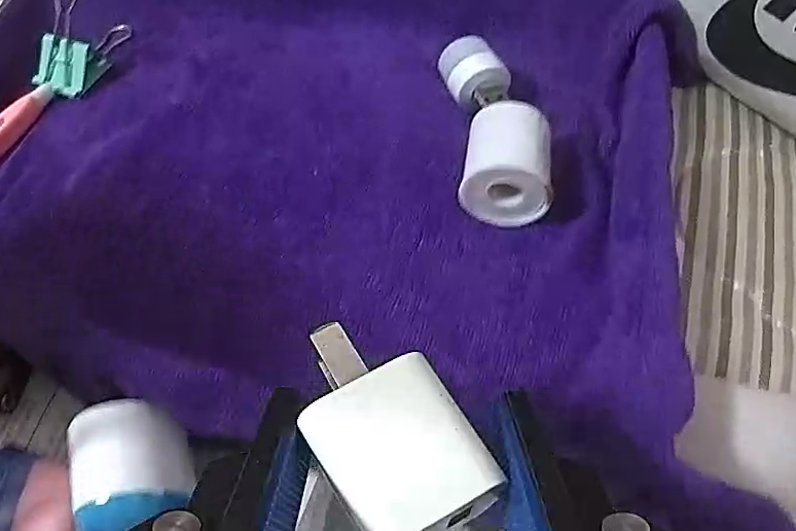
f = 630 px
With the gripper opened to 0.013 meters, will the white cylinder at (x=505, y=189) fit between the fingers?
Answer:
no
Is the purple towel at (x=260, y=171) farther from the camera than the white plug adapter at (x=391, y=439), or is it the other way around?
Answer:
the purple towel
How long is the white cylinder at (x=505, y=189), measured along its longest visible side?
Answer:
about 0.042 meters
